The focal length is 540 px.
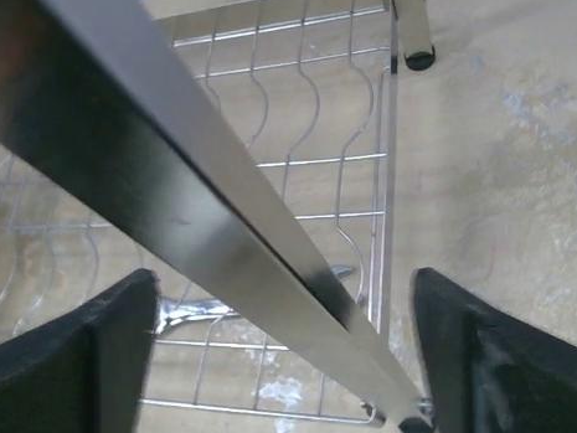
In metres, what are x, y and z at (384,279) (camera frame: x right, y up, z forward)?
(0.062, -0.041, 0.352)

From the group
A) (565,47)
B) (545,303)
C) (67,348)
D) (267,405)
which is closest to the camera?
(67,348)

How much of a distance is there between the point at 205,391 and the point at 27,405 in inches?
11.82

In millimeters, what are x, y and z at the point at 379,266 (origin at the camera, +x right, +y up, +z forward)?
(60, -33, 357)

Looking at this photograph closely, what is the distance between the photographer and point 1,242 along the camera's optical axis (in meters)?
0.485

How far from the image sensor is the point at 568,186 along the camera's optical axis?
0.336 metres

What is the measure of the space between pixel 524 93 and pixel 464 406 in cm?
32.0

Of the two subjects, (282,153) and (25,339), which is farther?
(282,153)

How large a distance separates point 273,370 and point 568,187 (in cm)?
22.1

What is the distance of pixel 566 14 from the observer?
1.269 feet

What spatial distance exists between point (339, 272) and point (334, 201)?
0.182 feet

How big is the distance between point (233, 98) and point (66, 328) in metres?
0.382

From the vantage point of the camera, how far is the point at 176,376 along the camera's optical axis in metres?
0.373

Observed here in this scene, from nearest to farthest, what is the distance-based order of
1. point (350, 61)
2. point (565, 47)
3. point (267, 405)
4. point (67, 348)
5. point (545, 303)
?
point (67, 348)
point (545, 303)
point (267, 405)
point (565, 47)
point (350, 61)

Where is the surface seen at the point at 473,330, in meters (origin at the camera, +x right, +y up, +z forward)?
(0.035, -0.022, 0.101)

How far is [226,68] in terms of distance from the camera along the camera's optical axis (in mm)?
480

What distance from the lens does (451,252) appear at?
0.344m

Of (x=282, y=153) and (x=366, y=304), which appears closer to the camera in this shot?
(x=366, y=304)

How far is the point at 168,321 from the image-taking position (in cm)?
39.0

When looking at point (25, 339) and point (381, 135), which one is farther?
point (381, 135)

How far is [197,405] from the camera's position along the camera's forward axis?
359 millimetres

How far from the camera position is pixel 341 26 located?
45.5 cm

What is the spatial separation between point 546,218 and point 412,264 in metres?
0.087
